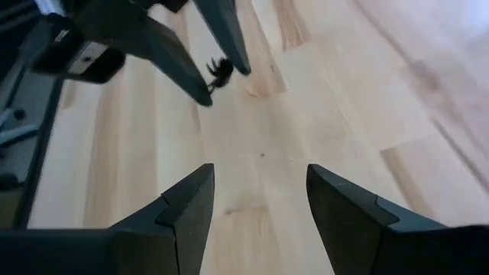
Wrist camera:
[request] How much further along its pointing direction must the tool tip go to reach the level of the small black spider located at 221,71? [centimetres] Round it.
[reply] Roughly 5 centimetres ahead of the tips.
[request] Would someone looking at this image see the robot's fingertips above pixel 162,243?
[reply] Yes.
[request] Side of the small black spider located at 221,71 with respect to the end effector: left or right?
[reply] Hmm, left.
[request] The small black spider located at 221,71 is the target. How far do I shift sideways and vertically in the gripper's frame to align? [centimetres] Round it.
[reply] Move the gripper 2 centimetres left and 4 centimetres up.
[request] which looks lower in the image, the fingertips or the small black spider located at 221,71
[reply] The fingertips are lower in the image.
